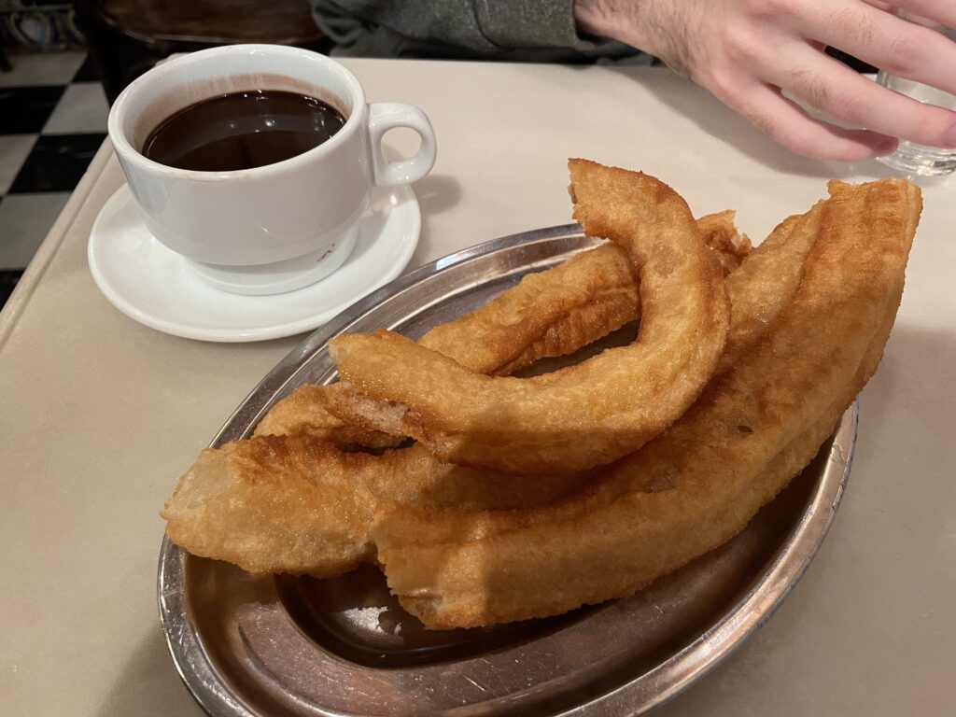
**Quick one: is the white ceramic cup near (x=269, y=197) under 40 mm wide? True or false?**
False

**How long is the white saucer near (x=233, y=314), as best you can tell?**
124 mm

**Figure out the length of the melted chocolate in cup near (x=242, y=130).**
80 mm

**Can you tell whether the cup handle near (x=391, y=121) is broader than 60 mm? True or false?**
False

